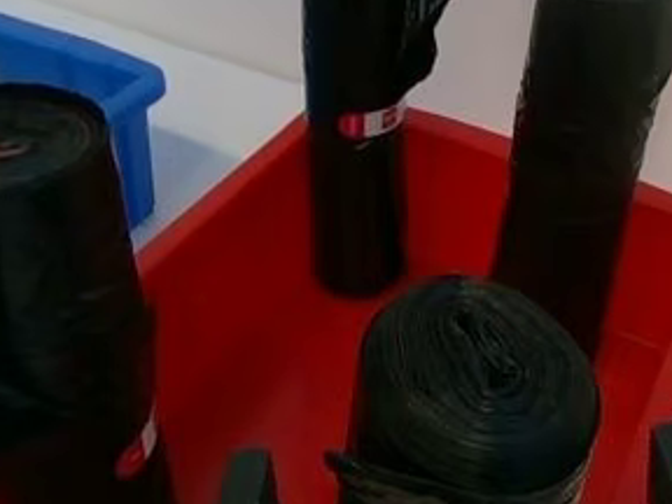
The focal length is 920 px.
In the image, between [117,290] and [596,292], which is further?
[596,292]

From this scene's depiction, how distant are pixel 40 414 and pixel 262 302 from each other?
162mm

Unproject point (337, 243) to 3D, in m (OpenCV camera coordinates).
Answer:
(0.001, -0.004, 0.374)

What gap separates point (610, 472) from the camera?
320 millimetres

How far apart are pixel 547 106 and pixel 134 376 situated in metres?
0.151

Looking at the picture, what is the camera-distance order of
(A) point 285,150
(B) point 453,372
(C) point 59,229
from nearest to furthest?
(B) point 453,372 → (C) point 59,229 → (A) point 285,150

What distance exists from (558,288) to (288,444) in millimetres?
112

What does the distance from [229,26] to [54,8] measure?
13.6cm

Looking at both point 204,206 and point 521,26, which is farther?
point 521,26

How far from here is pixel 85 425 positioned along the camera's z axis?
0.225m

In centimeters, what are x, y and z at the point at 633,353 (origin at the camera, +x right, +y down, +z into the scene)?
(11.8, 4.0, 35.8)

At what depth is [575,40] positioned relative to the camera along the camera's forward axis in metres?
0.270

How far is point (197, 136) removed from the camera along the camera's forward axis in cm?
49.4

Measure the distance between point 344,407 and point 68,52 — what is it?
0.654ft

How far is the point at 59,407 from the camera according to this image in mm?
219

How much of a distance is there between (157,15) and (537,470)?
0.477m

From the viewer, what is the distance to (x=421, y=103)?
49.4cm

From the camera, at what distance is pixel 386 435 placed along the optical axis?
0.480 feet

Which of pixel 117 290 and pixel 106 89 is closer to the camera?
pixel 117 290

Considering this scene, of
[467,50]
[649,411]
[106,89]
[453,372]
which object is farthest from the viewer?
[467,50]

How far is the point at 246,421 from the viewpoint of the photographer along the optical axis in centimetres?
34.9

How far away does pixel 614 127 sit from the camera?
0.932 feet

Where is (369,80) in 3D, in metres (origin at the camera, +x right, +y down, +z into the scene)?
(0.012, -0.061, 0.323)
